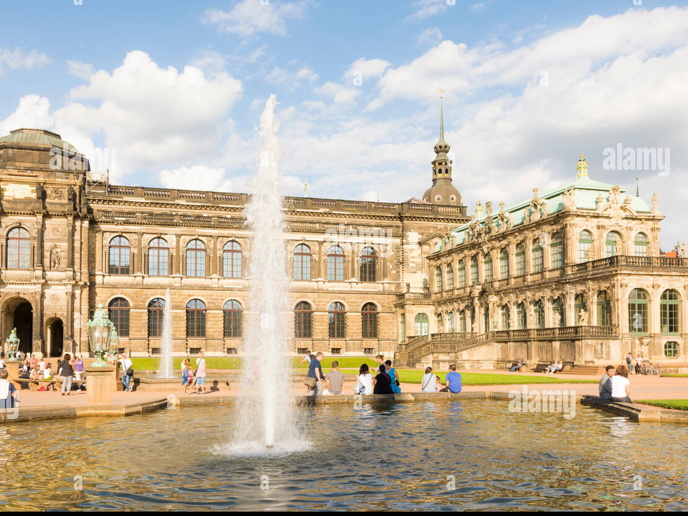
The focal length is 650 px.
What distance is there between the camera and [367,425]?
16494 millimetres

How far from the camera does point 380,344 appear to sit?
66721 millimetres

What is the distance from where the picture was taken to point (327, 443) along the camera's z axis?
13848 mm

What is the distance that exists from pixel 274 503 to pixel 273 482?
4.55 ft

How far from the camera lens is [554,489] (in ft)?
31.3

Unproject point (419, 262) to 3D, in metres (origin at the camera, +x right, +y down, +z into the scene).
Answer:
(7.96, 0.43, 68.84)

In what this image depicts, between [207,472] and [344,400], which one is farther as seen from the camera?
[344,400]

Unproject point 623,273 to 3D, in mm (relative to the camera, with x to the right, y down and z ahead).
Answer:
(17512, 994, 40542)

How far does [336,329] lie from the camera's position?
66.1 m

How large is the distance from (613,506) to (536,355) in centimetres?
3710

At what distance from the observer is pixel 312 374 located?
2282 centimetres

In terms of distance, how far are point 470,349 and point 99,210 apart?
37782 millimetres

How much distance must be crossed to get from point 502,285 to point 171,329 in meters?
31.0

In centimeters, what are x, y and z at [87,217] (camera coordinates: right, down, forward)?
(-2338, -370, 6009)

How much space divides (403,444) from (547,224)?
122 feet

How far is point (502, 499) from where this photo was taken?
9095 millimetres

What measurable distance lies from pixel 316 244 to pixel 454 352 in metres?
23.9

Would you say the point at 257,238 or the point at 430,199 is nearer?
the point at 257,238

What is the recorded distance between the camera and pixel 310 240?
218 ft

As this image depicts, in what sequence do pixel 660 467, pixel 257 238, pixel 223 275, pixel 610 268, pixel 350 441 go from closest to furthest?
pixel 660 467 < pixel 350 441 < pixel 257 238 < pixel 610 268 < pixel 223 275

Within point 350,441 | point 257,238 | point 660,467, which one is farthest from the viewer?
point 257,238

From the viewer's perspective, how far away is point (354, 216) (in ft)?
224

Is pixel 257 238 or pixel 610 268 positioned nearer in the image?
pixel 257 238
